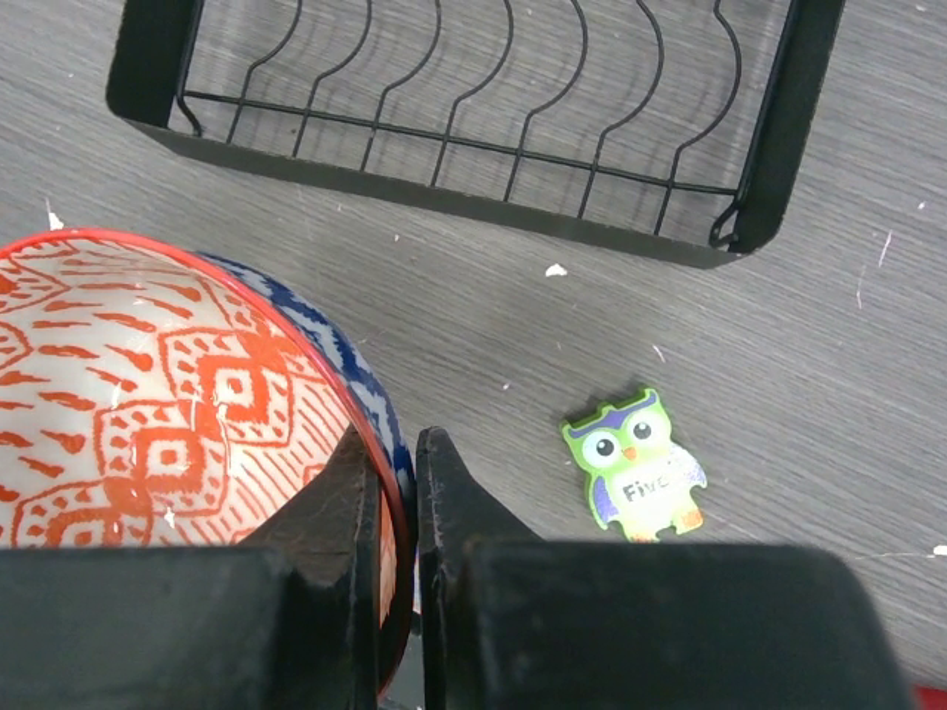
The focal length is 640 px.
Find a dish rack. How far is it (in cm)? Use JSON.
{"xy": [595, 122], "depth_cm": 31.5}
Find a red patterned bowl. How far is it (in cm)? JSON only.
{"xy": [138, 410], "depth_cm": 17.1}
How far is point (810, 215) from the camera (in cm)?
30.4
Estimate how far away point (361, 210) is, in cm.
33.5
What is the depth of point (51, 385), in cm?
15.7
